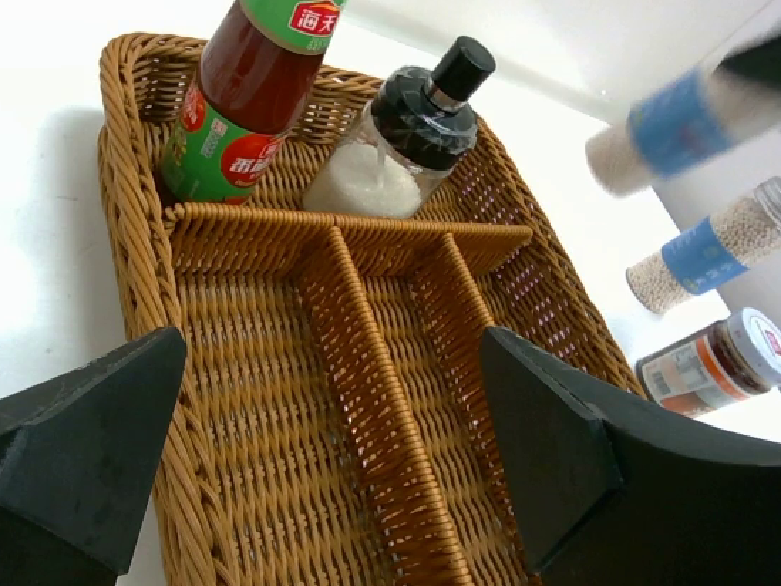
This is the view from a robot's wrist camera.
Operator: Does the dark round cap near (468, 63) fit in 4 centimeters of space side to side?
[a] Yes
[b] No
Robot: [a] Yes
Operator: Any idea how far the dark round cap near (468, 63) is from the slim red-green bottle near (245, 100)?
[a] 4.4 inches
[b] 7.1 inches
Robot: [a] 4.4 inches
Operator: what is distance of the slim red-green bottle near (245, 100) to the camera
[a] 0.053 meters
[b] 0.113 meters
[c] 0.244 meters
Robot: [c] 0.244 meters
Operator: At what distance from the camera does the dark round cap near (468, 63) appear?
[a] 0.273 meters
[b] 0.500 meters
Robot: [a] 0.273 meters
